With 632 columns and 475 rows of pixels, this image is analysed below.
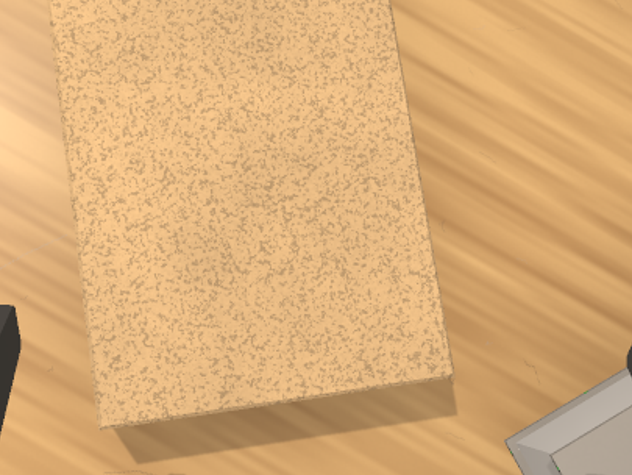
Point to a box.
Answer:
(234, 132)

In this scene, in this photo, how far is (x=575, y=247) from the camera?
0.680ft

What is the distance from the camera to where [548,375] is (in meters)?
0.20

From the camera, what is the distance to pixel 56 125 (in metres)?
0.18

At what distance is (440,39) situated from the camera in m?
0.20

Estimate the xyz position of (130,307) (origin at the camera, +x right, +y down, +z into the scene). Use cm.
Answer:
(-3.7, 1.4, 15.3)

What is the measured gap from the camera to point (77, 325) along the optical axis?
0.578 ft

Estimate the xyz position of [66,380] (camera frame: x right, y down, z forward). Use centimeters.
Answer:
(-5.8, 3.3, 17.4)

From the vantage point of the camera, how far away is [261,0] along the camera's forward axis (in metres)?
0.17

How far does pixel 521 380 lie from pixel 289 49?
9.8cm

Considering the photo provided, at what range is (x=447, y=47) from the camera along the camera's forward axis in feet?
0.67

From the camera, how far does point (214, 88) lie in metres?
0.16
